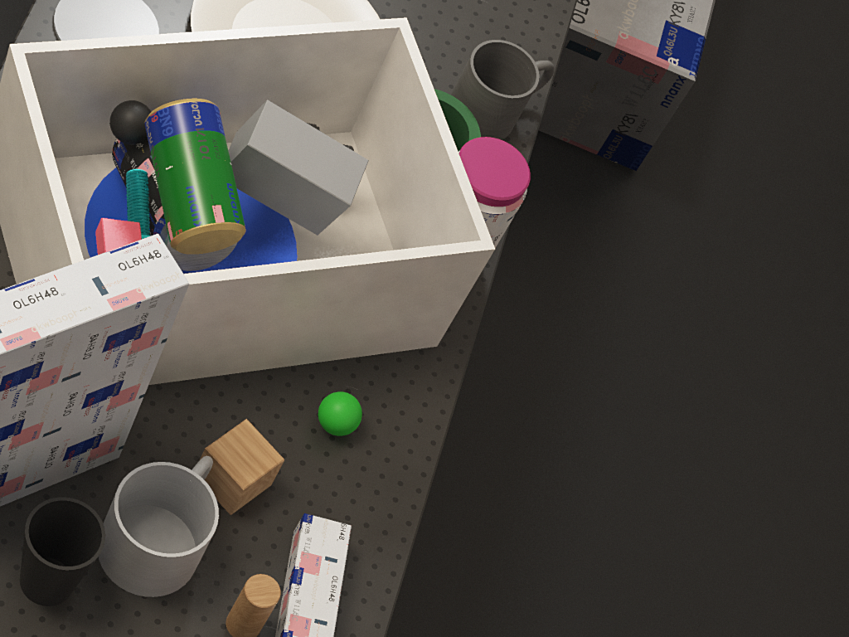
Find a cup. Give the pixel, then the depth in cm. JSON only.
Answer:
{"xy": [60, 544], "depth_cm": 187.5}

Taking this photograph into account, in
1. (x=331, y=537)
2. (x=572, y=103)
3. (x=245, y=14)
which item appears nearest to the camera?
(x=331, y=537)

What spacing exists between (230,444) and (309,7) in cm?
55.7

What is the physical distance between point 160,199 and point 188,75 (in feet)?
0.446

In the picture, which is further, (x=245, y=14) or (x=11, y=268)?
(x=245, y=14)

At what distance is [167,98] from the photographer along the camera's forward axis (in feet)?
6.829

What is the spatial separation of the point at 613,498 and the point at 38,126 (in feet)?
3.857

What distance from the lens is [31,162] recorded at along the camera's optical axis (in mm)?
1931

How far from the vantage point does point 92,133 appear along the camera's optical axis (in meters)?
2.093

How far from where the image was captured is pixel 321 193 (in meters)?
1.998

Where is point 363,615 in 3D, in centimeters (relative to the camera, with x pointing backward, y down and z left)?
(-195.7, 25.9, 5.3)

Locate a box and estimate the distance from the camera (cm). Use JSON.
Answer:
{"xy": [294, 167], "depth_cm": 198.5}

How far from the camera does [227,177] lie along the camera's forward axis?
1.931m

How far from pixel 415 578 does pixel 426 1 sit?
2.424ft

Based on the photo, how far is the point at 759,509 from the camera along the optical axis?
292.7 centimetres

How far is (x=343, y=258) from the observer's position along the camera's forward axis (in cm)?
194.0

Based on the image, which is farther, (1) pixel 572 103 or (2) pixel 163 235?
(1) pixel 572 103

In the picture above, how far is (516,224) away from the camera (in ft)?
10.020

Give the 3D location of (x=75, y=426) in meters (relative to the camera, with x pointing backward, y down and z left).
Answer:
(-1.851, 0.089, 0.287)
